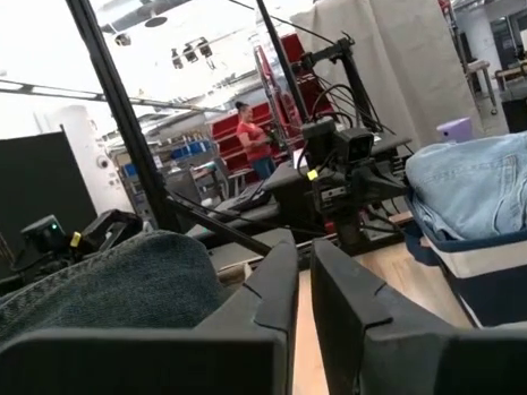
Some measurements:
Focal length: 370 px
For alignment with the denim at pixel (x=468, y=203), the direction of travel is right.
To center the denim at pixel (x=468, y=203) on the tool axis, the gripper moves 0.226m right and 0.104m down.
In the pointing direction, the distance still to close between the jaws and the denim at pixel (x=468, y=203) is 0.299m.
